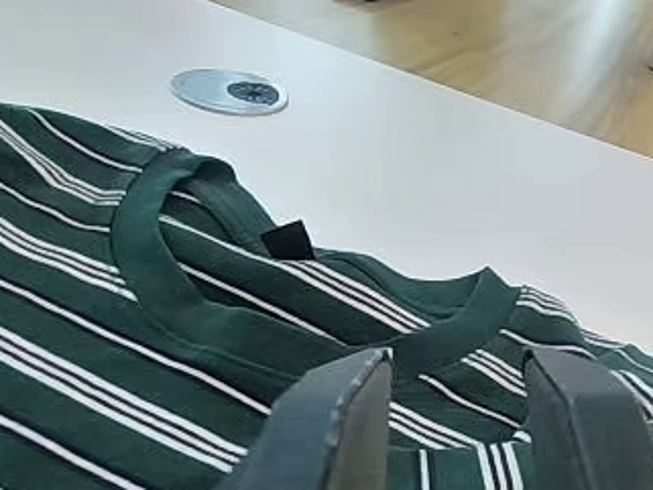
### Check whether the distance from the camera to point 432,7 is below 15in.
Nope

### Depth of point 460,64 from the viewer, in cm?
56.0

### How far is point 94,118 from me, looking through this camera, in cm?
32.9

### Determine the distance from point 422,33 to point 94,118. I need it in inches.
14.5

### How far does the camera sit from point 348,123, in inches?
14.9

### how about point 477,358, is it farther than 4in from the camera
Yep

